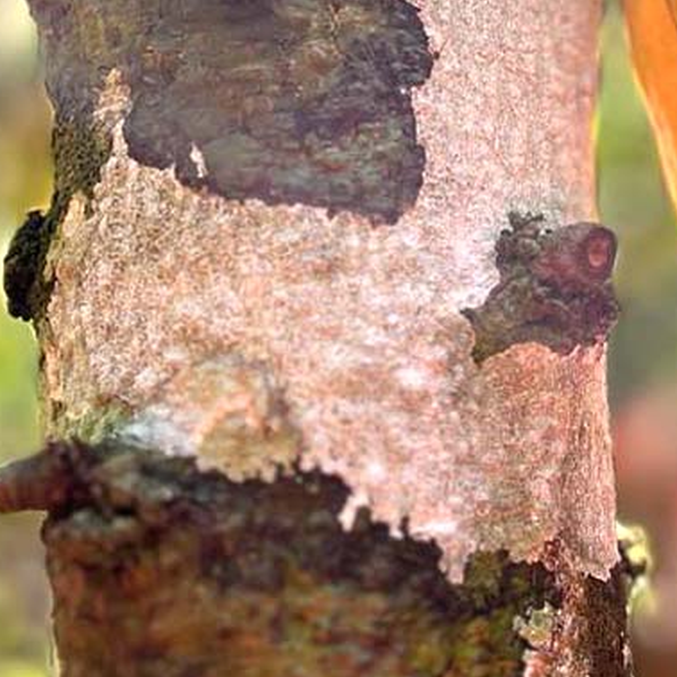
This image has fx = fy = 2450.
Would the knot on trunk located at (547,289) make it through a 2 cm-wide passage? (Y/N)
Answer: N
Depth of the knot on trunk located at (547,289) from the viewer? Tell me briefly.
Answer: About 43.8 cm.
